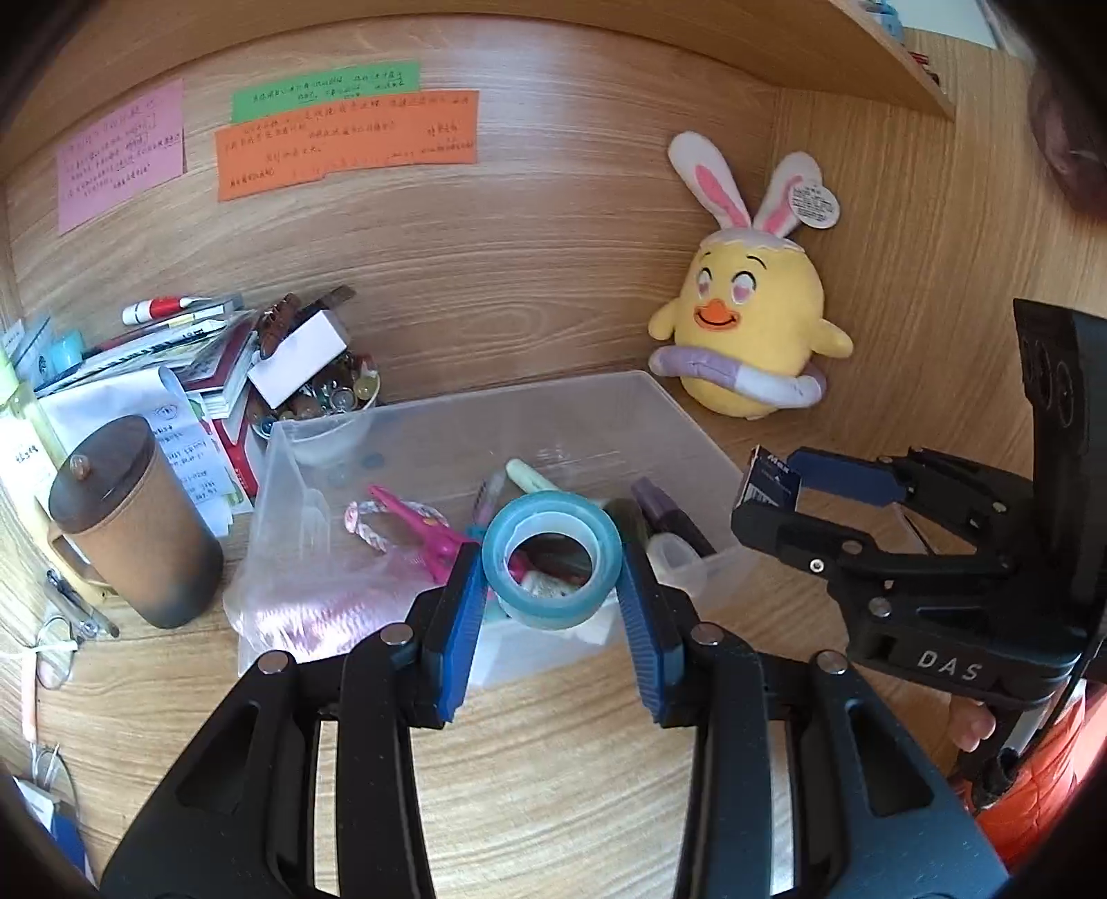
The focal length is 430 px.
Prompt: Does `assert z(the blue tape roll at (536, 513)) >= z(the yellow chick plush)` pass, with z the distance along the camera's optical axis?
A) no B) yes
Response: A

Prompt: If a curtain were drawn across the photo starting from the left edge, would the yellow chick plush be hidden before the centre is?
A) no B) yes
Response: A

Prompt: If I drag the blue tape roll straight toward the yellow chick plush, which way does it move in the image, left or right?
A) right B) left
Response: A

